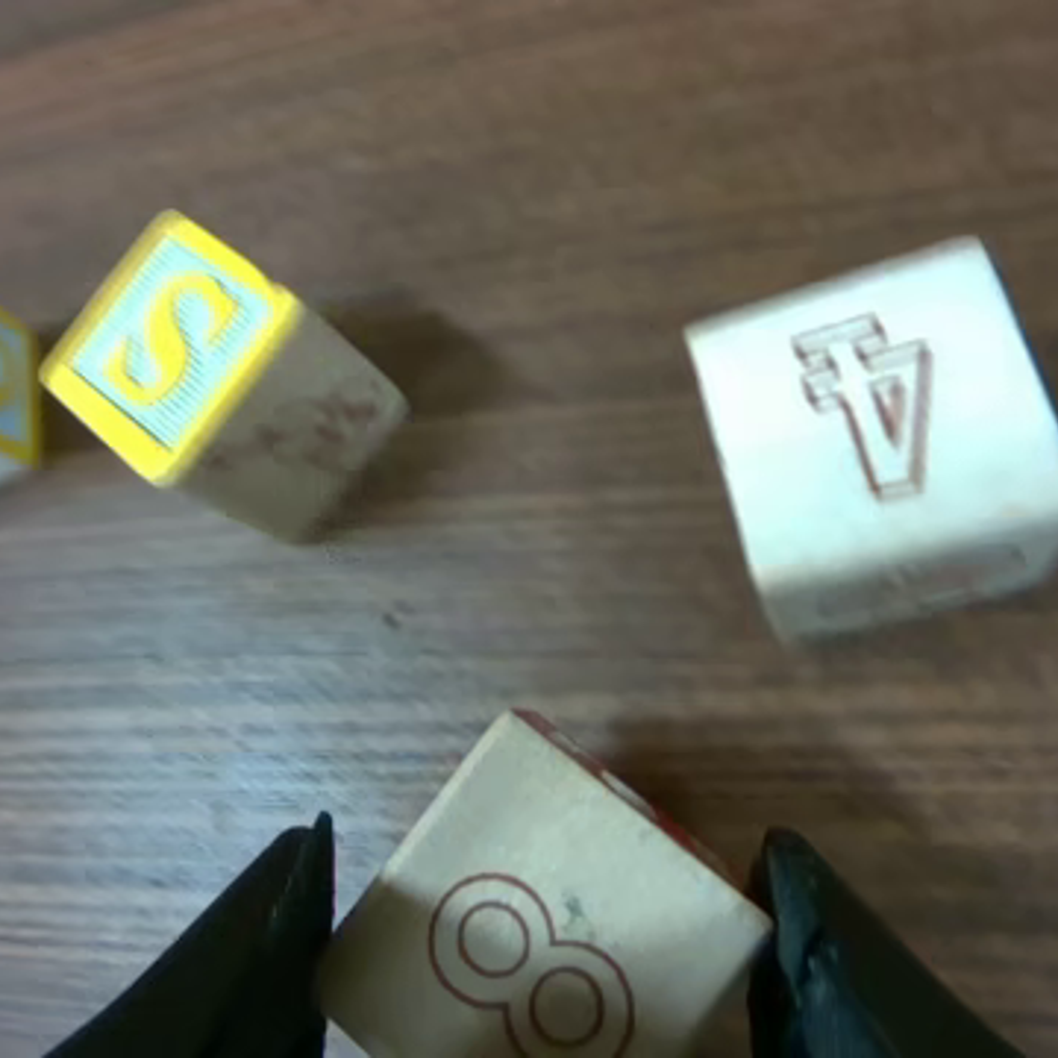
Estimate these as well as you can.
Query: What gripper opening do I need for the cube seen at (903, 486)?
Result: 3.0 centimetres
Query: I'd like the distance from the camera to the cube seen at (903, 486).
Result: 9.0 centimetres
